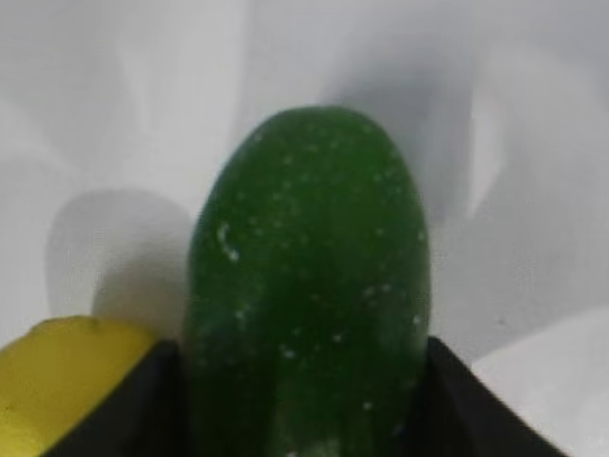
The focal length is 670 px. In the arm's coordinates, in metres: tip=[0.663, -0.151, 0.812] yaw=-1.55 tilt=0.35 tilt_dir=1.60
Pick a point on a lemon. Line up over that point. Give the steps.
Lemon: pixel (48, 378)
Spot straight below the gripper: (294, 386)
Offset right in the image ≈ -0.049 m
Offset up in the image ≈ -0.005 m
Image right, in the arm's axes = (cos(yaw), sin(yaw)) = (cos(-1.55), sin(-1.55)) = (0.021, -1.000)
Image up, in the arm's axes = (-sin(yaw), cos(yaw)) = (1.000, 0.021)
Move = offset right × image right + offset up × image up = -0.049 × (0.021, -1.000) + (-0.005) × (1.000, 0.021) = (-0.006, 0.049) m
Goal = tip + move = (0.663, -0.151) + (-0.006, 0.049) = (0.657, -0.102) m
Length of the move = √((-0.006)² + 0.049²) = 0.049 m
Lined up before the move (within 0.02 m)? 0.049 ≥ 0.02, so no
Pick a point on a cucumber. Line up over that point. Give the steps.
Cucumber: pixel (305, 328)
Spot straight below the gripper: (294, 386)
Offset right in the image ≈ 0.008 m
Offset up in the image ≈ 0.025 m
Image right, in the arm's axes = (cos(yaw), sin(yaw)) = (cos(-1.55), sin(-1.55)) = (0.021, -1.000)
Image up, in the arm's axes = (-sin(yaw), cos(yaw)) = (1.000, 0.021)
Move = offset right × image right + offset up × image up = 0.008 × (0.021, -1.000) + 0.025 × (1.000, 0.021) = (0.025, -0.007) m
Goal = tip + move = (0.663, -0.151) + (0.025, -0.007) = (0.688, -0.158) m
Length of the move = √(0.025² + (-0.007)²) = 0.026 m
Lined up before the move (within 0.02 m)? 0.026 ≥ 0.02, so no
